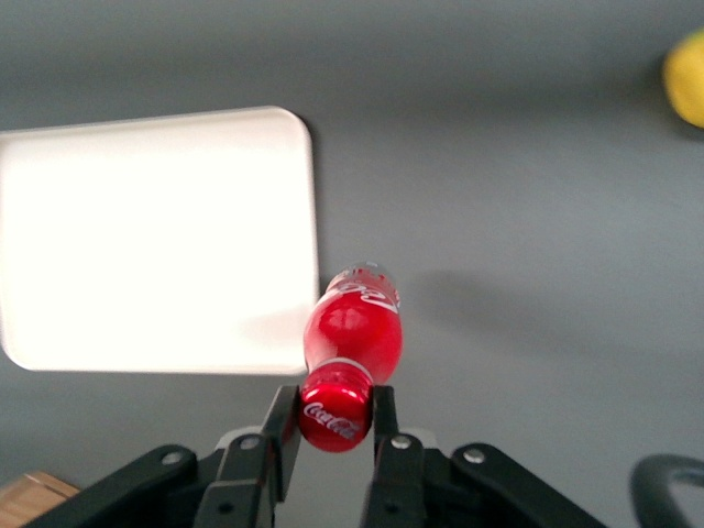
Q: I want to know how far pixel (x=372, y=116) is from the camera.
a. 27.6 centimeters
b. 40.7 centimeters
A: b
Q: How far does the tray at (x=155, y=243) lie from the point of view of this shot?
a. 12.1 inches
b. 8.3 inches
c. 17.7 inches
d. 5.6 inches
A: c
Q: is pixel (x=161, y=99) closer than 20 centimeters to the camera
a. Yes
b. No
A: b
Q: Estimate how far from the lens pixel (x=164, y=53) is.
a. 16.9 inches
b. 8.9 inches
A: a
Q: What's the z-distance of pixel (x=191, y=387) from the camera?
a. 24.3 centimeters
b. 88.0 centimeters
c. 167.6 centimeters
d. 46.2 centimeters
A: d
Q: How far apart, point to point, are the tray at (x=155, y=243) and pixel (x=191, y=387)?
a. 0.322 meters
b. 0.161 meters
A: b
